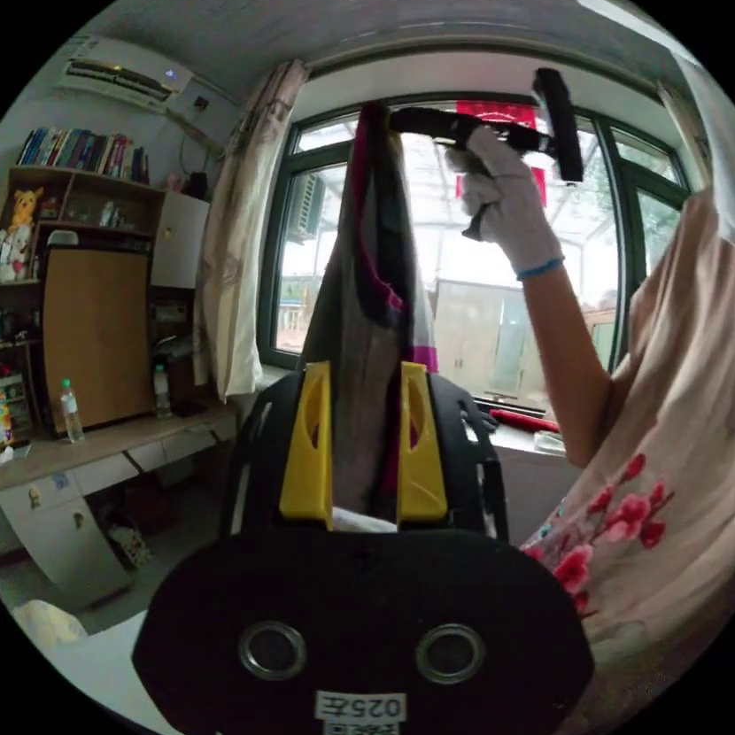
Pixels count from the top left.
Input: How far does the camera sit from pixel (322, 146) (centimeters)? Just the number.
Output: 115.5
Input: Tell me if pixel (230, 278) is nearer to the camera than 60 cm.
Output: No
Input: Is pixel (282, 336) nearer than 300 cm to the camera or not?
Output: Yes
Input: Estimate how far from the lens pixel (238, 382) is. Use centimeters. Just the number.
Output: 100.6
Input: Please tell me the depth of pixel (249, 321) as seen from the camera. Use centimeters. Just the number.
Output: 101.6
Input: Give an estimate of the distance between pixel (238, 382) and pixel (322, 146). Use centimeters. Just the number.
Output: 148.6
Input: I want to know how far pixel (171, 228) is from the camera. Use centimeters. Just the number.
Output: 88.1
